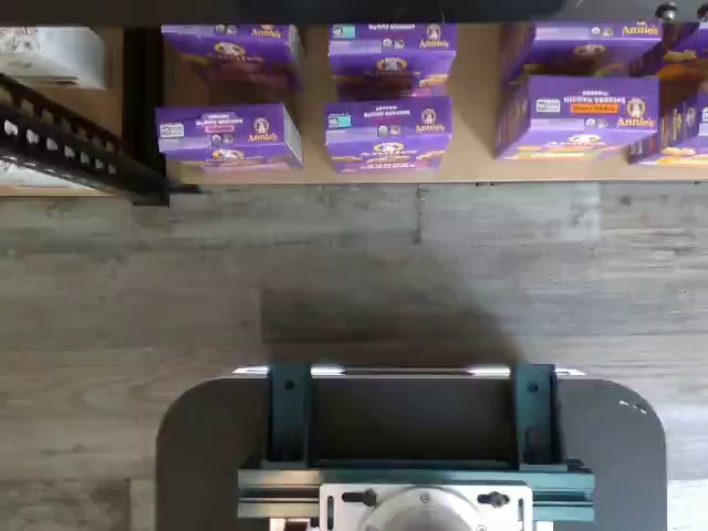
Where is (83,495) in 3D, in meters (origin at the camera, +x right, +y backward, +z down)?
(-0.425, -1.021, 0.330)

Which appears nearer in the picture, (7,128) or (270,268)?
(7,128)

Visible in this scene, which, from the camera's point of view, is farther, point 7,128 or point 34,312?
point 34,312

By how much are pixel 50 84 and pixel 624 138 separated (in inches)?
28.47

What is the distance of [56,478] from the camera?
1022 millimetres

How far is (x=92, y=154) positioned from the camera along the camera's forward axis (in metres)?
0.732

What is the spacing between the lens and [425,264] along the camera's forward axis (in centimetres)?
99.8

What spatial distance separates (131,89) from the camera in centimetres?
86.1

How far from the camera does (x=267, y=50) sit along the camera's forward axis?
2.540 feet

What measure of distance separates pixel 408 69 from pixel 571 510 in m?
0.498

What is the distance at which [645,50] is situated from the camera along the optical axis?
29.60 inches

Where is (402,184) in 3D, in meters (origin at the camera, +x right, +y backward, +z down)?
(0.056, -0.966, -0.136)

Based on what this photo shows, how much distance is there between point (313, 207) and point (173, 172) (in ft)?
0.678

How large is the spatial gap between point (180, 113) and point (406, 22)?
439 mm

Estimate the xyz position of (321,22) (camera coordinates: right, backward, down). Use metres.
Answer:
(-0.021, -0.340, -0.129)

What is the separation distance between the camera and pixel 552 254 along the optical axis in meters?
0.991

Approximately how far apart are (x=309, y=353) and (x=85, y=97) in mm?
472

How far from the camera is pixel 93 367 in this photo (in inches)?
40.07

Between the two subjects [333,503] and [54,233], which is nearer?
[333,503]

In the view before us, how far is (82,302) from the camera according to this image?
40.03 inches

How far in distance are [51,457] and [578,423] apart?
78.5 centimetres
